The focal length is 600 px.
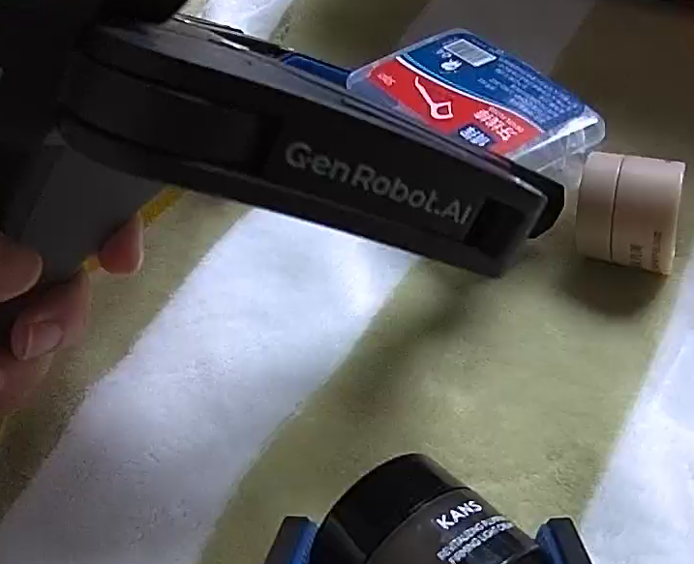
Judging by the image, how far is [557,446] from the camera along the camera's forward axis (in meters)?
0.128

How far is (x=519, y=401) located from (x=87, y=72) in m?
0.117

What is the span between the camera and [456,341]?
0.153 m

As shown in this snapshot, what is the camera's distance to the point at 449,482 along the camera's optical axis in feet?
0.335

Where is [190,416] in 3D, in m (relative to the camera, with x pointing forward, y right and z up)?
(0.153, -0.043, -0.035)

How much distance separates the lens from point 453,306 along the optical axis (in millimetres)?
160

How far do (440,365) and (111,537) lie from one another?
0.097 metres

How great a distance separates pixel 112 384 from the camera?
0.169 m

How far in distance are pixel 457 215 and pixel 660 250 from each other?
76mm

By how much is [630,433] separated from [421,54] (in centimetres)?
14.0

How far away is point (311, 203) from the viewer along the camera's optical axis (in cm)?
9.2

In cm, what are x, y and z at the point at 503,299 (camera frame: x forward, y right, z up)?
(16.0, 4.3, -0.4)

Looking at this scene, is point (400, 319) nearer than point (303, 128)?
No

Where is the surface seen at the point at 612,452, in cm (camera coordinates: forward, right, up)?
(12.4, 6.1, -3.8)

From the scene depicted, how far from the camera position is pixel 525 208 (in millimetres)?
106

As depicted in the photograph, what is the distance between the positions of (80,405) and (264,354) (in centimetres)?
6.2

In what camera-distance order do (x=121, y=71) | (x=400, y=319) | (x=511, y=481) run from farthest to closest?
(x=400, y=319)
(x=511, y=481)
(x=121, y=71)

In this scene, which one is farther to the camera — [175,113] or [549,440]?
[549,440]

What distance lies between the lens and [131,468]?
0.481 feet

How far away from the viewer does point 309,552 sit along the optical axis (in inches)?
3.98

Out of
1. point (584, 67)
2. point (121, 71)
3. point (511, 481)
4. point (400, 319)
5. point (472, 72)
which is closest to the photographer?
point (121, 71)

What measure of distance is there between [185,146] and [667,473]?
0.120 meters

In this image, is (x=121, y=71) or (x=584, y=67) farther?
(x=584, y=67)
